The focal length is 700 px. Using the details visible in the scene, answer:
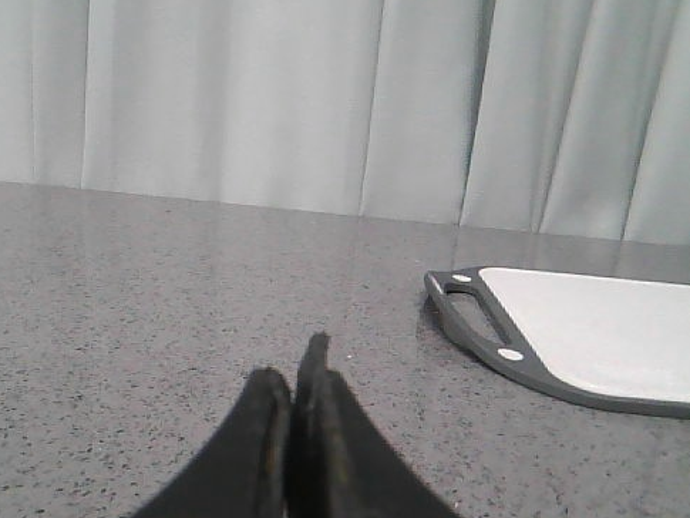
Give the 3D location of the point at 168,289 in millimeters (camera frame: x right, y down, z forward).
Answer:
(-128, 22, 498)

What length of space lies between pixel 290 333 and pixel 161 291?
0.110 meters

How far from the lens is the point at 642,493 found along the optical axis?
31.9 cm

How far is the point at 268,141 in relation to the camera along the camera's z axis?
0.770 metres

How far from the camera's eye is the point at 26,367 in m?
0.361

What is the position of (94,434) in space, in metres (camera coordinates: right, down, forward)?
(-0.113, 0.079, 0.309)

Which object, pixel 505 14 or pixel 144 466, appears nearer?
pixel 144 466

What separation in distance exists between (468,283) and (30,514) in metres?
0.392

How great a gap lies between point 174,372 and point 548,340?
0.246 m

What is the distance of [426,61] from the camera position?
75.2 cm

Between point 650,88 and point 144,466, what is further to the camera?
point 650,88

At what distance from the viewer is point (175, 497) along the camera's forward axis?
0.252ft

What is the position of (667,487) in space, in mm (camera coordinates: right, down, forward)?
(145, 103, 327)

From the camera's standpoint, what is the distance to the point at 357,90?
0.757m

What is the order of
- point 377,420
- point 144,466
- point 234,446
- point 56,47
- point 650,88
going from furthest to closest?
point 650,88
point 56,47
point 377,420
point 144,466
point 234,446

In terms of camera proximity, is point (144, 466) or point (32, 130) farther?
point (32, 130)

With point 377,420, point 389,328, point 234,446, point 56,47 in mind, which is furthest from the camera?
point 56,47

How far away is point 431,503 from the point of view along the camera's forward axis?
80 mm

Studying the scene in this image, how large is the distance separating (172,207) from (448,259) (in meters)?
0.299

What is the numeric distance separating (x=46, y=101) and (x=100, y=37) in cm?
9.3

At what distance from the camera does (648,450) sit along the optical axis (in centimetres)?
35.8

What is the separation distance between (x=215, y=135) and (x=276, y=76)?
0.307ft

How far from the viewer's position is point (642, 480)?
12.97 inches
